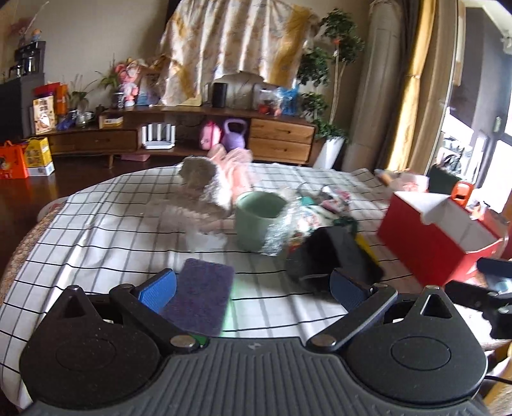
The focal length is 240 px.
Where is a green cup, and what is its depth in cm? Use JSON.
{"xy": [248, 224], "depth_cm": 35.0}
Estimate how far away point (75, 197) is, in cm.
43.6
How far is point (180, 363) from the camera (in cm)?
5.1
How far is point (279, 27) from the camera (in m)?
1.507
